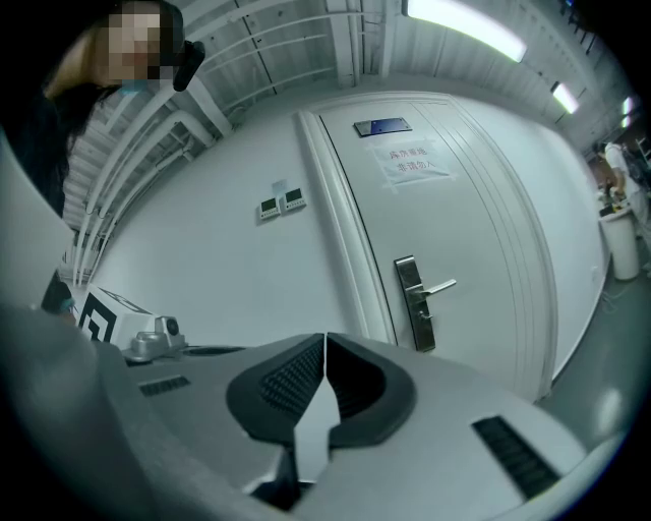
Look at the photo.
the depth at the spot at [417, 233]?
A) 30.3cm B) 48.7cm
B
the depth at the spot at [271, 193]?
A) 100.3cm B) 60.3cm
B
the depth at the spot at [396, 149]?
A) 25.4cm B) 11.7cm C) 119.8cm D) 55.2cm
D
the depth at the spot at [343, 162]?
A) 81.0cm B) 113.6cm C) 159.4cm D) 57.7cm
D
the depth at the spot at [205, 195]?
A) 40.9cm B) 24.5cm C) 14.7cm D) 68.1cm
D
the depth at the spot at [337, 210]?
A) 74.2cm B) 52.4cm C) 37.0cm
B
